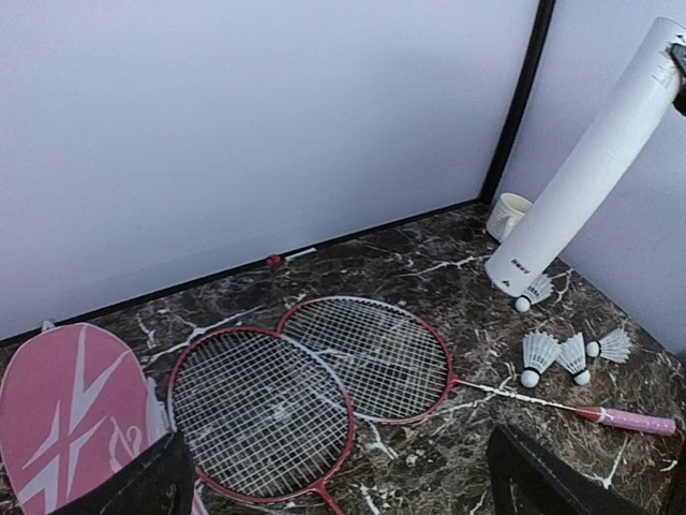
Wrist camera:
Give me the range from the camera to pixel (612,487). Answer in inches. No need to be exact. 13 inches
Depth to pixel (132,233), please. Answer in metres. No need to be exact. 0.46 metres
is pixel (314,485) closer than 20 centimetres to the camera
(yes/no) No
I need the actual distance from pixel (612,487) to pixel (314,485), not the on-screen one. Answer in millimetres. 404 millimetres
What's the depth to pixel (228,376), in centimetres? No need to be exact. 42 centimetres
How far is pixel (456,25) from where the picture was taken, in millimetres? 550 millimetres
